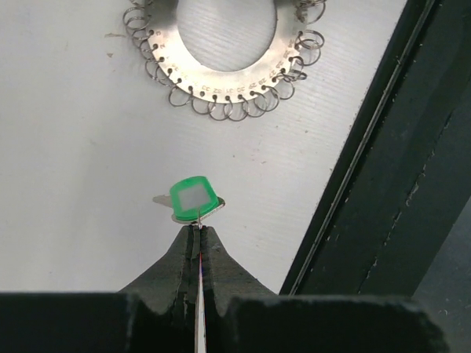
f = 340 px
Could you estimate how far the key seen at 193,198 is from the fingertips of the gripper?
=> Approximately 2.3 cm.
